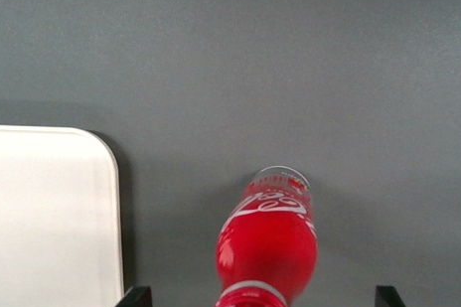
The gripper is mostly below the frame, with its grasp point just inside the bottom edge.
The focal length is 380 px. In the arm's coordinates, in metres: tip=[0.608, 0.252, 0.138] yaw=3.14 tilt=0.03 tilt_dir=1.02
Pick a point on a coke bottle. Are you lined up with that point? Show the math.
Coke bottle: at (259, 289)
Where the gripper would land: (259, 294)
Error right in the picture: about 0.002 m
Error up in the picture: about 0.011 m
Picture right, in the arm's axes = (cos(yaw), sin(yaw)) = (cos(3.14), sin(3.14)) = (-1.000, 0.002)
Picture up, in the arm's axes = (-sin(yaw), cos(yaw)) = (-0.002, -1.000)
Move = error right * picture right + error up * picture up = 0.002 * (-1.000, 0.002) + 0.011 * (-0.002, -1.000) = (-0.002, -0.011) m
Target = tip + move = (0.608, 0.252) + (-0.002, -0.011) = (0.606, 0.241) m
Length of the move = sqrt((-0.002)^2 + (-0.011)^2) = 0.011 m
Lined up (within 0.02 m)? 0.011 < 0.02, so yes
